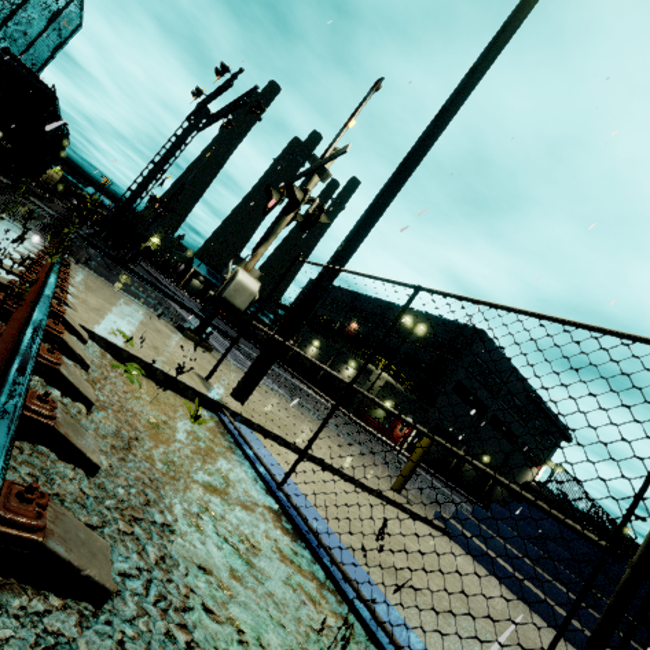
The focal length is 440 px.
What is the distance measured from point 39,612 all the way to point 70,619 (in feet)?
0.29

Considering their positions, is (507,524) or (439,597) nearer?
(439,597)

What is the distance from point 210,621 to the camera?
165cm

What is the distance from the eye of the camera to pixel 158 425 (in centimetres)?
341

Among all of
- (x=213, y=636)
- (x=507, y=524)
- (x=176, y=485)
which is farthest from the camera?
(x=507, y=524)

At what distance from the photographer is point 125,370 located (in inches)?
153

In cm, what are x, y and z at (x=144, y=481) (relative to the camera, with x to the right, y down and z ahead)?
(-93, 82, 234)

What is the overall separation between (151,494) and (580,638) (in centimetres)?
622

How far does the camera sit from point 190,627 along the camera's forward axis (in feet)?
5.05

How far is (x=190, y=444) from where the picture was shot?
11.3 ft

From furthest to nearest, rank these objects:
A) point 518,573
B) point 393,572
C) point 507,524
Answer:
point 507,524
point 518,573
point 393,572

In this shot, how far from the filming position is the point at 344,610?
2.42m

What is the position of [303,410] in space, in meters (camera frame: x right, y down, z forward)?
(-0.51, 2.15, 11.03)

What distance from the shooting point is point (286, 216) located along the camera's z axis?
9.00 m

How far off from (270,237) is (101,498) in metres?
8.11

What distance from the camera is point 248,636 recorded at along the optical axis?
1702mm

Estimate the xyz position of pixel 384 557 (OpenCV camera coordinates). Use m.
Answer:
(0.53, 2.04, 3.75)

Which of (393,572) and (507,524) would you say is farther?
(507,524)

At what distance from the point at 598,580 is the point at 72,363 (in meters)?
8.24

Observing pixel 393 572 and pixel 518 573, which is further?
pixel 518 573

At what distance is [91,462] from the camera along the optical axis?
1943mm

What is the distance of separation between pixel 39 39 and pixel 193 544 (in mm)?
45901

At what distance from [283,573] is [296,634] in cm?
48
